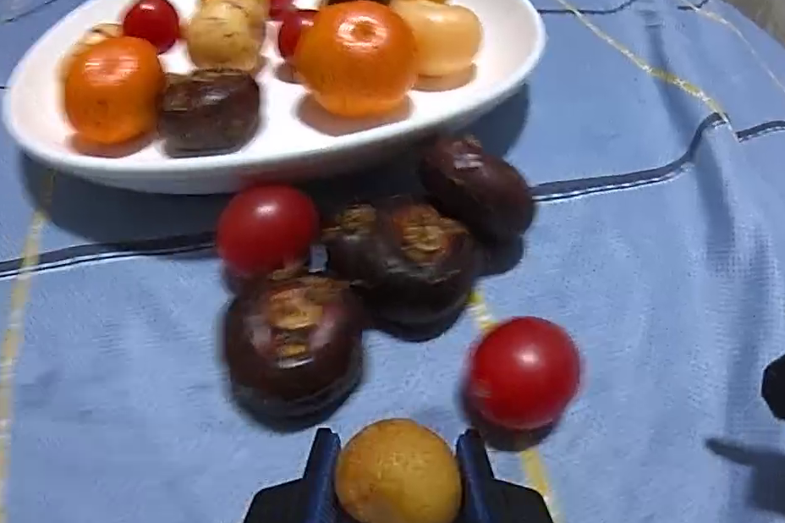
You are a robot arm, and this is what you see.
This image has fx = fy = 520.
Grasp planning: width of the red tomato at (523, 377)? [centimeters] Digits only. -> 2.8
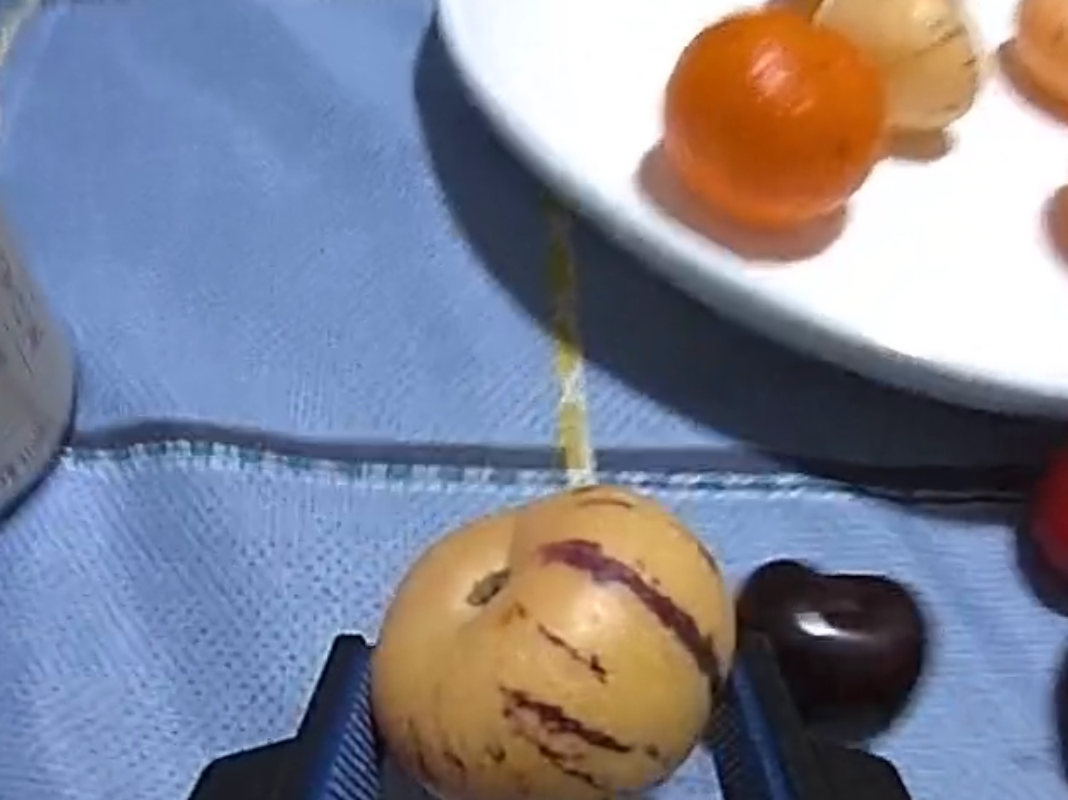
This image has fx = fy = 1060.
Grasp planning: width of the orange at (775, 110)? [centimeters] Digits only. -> 4.3
